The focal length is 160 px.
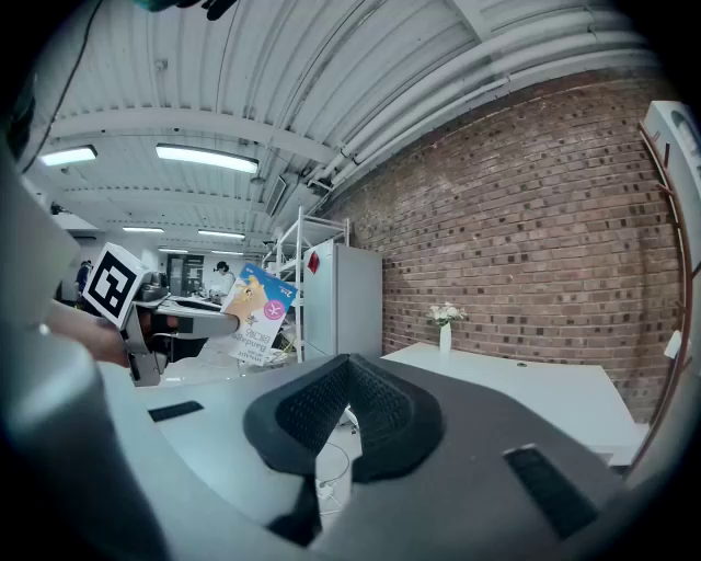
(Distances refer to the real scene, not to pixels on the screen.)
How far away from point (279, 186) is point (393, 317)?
234.6 cm

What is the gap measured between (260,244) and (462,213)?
5.339 m

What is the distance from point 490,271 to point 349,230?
62.11 inches

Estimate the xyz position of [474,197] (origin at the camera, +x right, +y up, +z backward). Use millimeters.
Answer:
(815, 532, -909)

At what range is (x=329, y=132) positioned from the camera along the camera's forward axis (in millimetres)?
1543

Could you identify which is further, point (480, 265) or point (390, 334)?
point (390, 334)

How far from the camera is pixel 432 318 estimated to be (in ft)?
3.779

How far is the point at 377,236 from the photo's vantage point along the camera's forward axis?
1.649 meters

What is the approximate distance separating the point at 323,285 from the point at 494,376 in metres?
1.179

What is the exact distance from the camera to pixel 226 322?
0.185 meters

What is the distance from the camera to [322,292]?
4.057 feet

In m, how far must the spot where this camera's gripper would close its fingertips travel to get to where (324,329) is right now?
1.163

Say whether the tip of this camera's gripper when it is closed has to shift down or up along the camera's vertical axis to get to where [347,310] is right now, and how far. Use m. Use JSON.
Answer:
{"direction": "down", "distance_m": 0.195}

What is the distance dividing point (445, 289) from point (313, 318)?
1.034 m

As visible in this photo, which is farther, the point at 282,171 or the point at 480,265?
the point at 282,171

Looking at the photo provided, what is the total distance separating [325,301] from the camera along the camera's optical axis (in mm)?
1194

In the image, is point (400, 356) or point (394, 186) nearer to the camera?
point (400, 356)

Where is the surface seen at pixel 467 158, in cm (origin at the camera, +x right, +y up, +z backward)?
(82.7, 86.3, -91.6)

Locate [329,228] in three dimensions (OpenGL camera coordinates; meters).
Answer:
(-0.276, 0.565, -1.876)

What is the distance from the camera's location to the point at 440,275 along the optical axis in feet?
3.662

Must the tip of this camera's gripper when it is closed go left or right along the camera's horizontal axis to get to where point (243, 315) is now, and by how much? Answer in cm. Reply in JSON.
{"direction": "left", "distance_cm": 15.0}

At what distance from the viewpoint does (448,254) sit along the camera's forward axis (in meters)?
1.073

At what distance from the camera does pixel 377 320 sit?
4.658 ft

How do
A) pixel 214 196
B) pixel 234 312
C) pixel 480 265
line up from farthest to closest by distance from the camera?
pixel 214 196, pixel 480 265, pixel 234 312

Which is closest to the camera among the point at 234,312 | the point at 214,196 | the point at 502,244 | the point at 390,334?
the point at 234,312

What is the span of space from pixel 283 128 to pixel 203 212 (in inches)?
127.38

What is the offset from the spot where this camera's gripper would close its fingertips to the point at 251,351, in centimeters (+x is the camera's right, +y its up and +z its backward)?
(-14.7, -6.0, -11.2)
